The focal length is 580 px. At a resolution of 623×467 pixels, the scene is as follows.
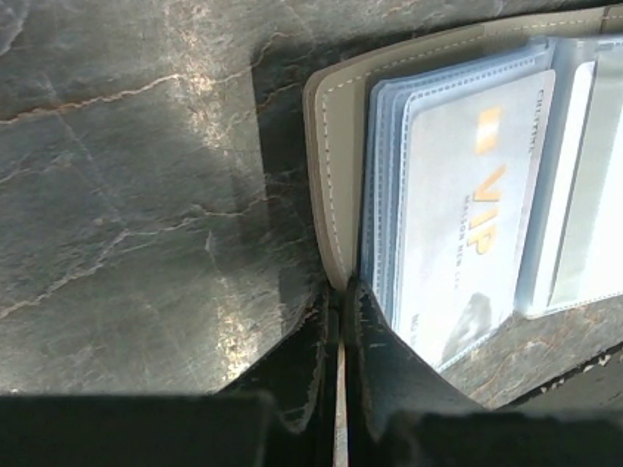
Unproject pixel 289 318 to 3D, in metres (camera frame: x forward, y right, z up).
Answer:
(0.161, -0.006, -0.023)

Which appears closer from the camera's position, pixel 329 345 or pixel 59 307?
pixel 329 345

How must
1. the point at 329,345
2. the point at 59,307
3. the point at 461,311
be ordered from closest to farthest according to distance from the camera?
the point at 329,345 < the point at 59,307 < the point at 461,311

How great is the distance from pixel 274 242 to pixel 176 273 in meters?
0.025

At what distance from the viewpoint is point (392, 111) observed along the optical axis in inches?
4.69

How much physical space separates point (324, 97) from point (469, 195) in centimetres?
5.0

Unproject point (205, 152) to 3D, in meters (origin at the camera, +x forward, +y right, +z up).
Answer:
(0.126, -0.023, 0.018)

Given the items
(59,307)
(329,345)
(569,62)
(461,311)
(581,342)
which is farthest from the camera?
(581,342)

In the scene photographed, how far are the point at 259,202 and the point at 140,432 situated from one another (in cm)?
10.6

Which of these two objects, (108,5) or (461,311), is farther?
(461,311)

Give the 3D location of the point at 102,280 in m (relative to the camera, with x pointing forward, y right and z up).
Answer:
(0.129, -0.045, -0.010)

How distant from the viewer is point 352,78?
12.0 centimetres

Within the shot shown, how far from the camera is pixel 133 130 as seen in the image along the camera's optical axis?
0.117m

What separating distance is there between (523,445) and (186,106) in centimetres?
10.2

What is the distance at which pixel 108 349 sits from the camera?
0.138 metres

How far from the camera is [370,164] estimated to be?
0.422 feet

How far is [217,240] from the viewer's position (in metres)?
0.138

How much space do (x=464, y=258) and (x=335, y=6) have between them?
0.074 meters

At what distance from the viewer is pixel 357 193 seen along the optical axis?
13.3 cm

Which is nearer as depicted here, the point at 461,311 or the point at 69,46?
the point at 69,46

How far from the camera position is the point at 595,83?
151mm

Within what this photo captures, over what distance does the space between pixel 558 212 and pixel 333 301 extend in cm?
8.3

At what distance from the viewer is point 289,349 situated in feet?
0.327
